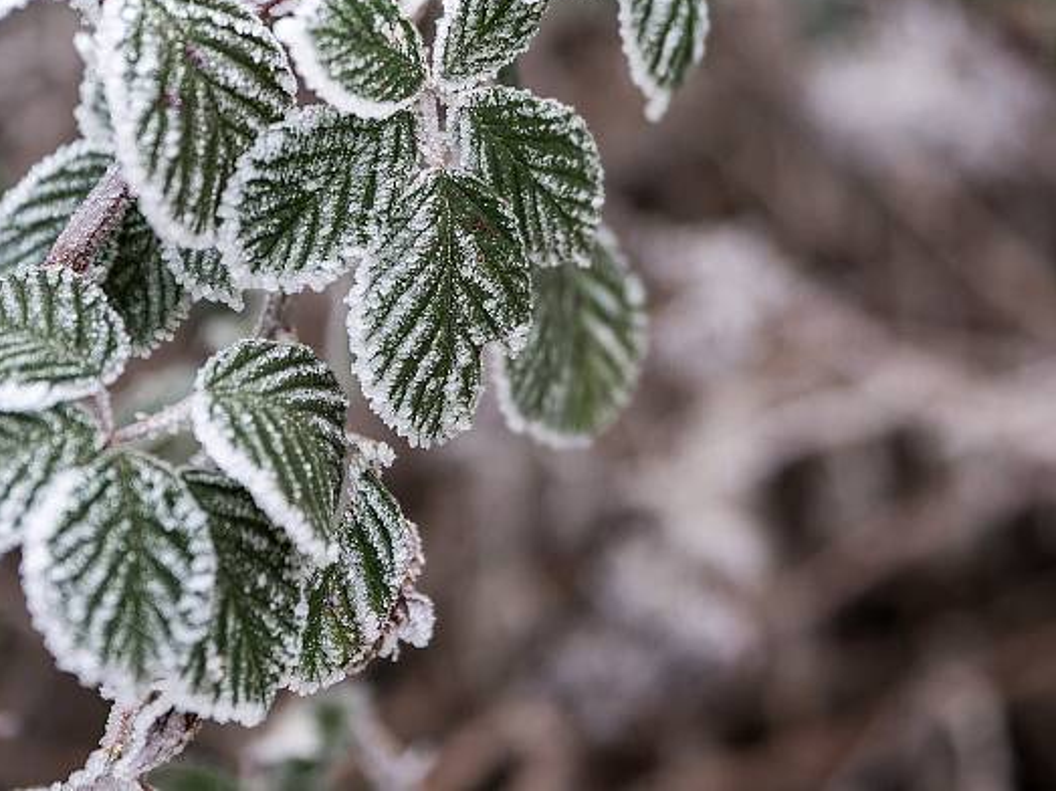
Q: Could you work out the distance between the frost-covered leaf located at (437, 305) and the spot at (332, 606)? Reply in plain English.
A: My estimate is 0.051 m.
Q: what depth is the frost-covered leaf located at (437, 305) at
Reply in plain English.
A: Looks like 0.350 m.
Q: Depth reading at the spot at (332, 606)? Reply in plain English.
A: Around 0.356 m.
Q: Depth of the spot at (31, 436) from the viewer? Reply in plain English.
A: The depth is 0.335 m.
